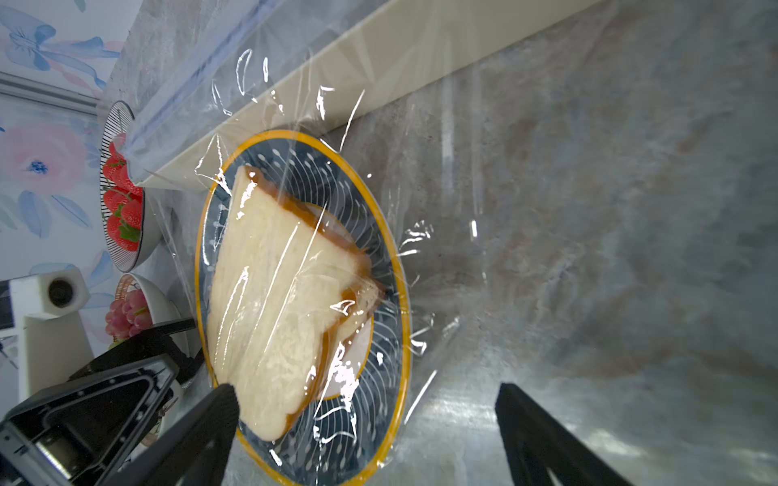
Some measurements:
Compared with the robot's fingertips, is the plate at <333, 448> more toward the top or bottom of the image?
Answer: bottom
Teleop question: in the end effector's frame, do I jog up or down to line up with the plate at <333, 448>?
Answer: down
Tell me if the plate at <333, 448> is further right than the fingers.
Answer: no
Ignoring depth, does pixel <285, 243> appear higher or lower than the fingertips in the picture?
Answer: higher
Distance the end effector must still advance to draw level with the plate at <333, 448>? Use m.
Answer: 0.031
